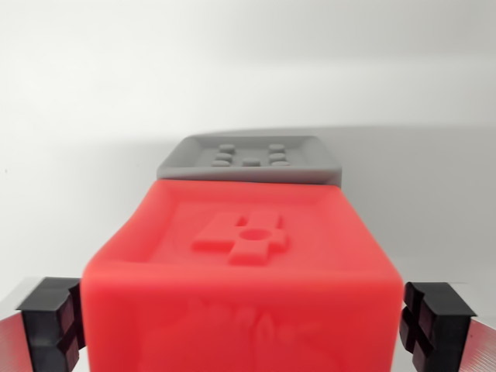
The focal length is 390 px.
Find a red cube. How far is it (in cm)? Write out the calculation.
Location: (226, 277)
Opposite edges: (83, 275), (399, 275)
Apparent span = 399 − 83 = 316 px
Actual span ≈ 5.4 cm
Depth = focal length × actual span ÷ apparent span = 390 × 5.4 ÷ 316 = 6.7 cm
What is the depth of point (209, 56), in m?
0.151
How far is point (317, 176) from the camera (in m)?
0.113
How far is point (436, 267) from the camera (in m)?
0.177
